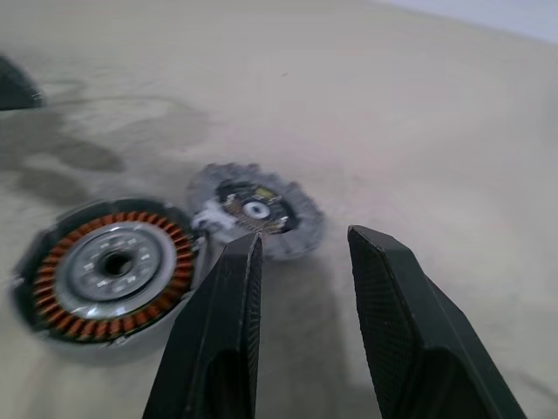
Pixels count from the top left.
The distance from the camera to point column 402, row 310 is 0.065 m.
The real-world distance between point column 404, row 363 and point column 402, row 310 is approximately 0.010 m.
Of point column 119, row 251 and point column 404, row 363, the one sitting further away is point column 119, row 251.
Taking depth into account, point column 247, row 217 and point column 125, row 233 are 0.060 m apart.
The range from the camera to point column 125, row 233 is 0.155 m.
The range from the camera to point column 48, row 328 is 0.131 m.
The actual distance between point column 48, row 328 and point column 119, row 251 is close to 0.038 m.
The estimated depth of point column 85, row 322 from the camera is 0.130 m.
